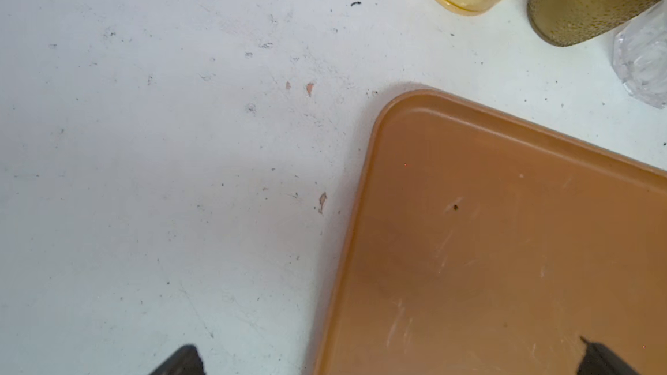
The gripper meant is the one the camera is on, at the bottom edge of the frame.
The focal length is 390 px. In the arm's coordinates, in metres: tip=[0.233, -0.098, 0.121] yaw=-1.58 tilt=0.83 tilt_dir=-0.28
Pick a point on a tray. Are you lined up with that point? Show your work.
Tray: pixel (583, 229)
Where the gripper would land if lowered vertically: (326, 330)
Offset right in the image ≈ 0.161 m
Offset up in the image ≈ 0.051 m
Image right, in the arm's axes = (cos(yaw), sin(yaw)) = (cos(-1.58), sin(-1.58)) = (-0.009, -1.000)
Image up, in the arm's axes = (-sin(yaw), cos(yaw)) = (1.000, -0.009)
Move = offset right × image right + offset up × image up = 0.161 × (-0.009, -1.000) + 0.051 × (1.000, -0.009) = (0.050, -0.161) m
Goal = tip + move = (0.233, -0.098) + (0.050, -0.161) = (0.283, -0.259) m
Distance to move = √(0.050² + (-0.161)²) = 0.169 m
Lined up (within 0.02 m)? 0.169 ≥ 0.02, so no
